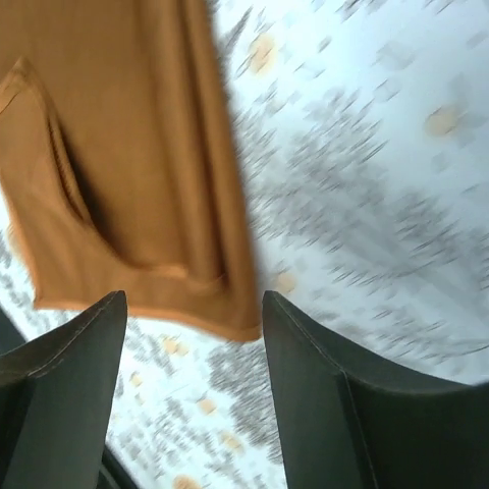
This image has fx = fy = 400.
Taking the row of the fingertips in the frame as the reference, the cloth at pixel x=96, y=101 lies above it.
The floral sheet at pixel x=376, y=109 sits 101 mm from the gripper's fingertips.
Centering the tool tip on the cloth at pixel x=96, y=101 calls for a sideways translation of 60 mm to the left.
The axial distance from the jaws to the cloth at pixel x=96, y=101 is 140 mm.
